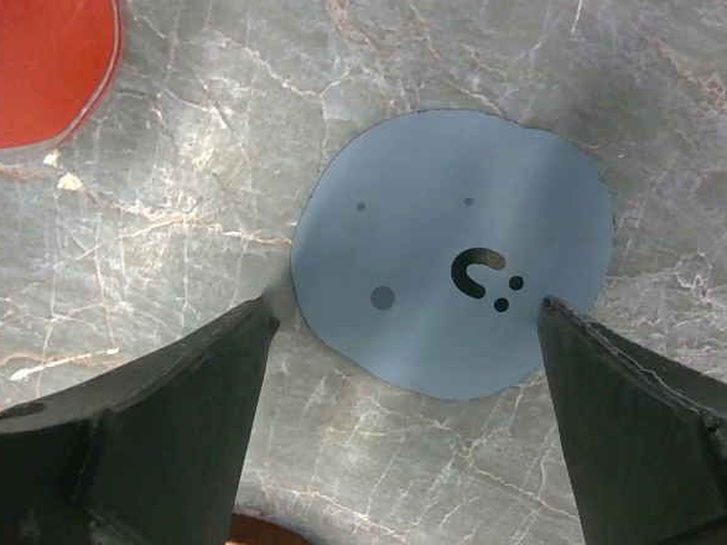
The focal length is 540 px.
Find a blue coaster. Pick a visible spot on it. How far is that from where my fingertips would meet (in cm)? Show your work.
Where the fingertips would meet: pixel (401, 309), depth ≈ 15.0 cm
Blue coaster: pixel (455, 226), depth ≈ 14.9 cm
Forward = object depth − fingertip depth = 14.9 − 15.0 = -0.1 cm
Right of the fingertips ≈ 1.5 cm
Down from the fingertips ≈ -2.3 cm
Distance = √(forward² + right² + down²) = √((-0.1)² + 1.5² + (-2.3)²) = 2.7 cm
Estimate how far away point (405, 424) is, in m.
0.162
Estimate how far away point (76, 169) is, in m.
0.144
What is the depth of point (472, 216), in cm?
14.9
